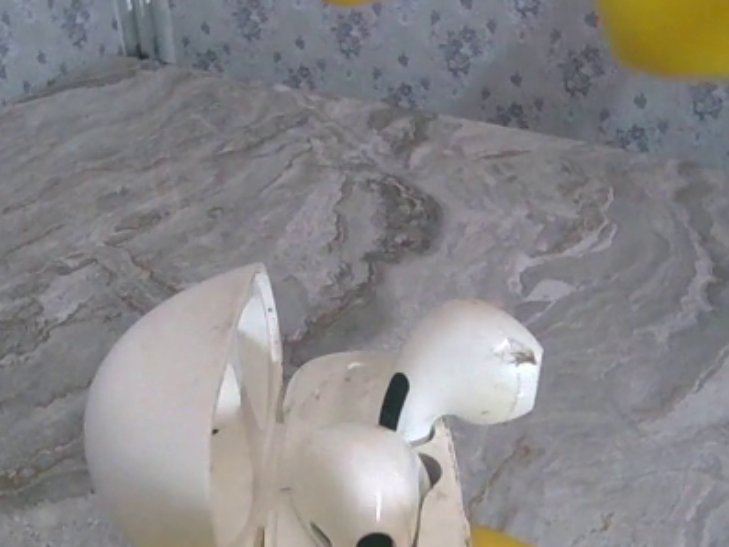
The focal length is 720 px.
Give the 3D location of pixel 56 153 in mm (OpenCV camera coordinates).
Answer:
(-248, -96, 578)

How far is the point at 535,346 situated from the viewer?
8.4 centimetres

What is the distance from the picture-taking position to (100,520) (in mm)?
303

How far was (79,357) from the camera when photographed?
38.6 cm

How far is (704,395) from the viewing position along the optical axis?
380 millimetres

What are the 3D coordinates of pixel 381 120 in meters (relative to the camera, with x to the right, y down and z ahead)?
(0.014, -0.136, 0.649)

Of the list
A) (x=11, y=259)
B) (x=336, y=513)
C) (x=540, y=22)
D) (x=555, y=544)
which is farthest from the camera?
(x=540, y=22)

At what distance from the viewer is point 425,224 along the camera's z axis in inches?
19.98

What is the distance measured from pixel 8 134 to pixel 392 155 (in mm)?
321

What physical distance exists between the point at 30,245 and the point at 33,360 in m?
0.12

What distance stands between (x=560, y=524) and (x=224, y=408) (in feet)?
0.91

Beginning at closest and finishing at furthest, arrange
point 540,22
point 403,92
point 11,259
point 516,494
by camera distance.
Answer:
point 516,494 < point 11,259 < point 540,22 < point 403,92

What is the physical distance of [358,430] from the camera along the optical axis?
0.232 feet

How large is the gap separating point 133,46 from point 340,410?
0.82m

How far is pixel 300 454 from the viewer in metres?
0.07

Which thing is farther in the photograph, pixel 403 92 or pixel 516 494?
pixel 403 92

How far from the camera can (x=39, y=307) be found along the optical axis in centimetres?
41.9

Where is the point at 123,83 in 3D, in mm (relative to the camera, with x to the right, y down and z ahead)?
(-232, -183, 699)

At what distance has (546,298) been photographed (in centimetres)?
44.3

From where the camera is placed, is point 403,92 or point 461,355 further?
point 403,92

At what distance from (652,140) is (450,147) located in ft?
0.70

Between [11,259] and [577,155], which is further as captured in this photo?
[577,155]

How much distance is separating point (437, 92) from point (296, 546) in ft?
2.33
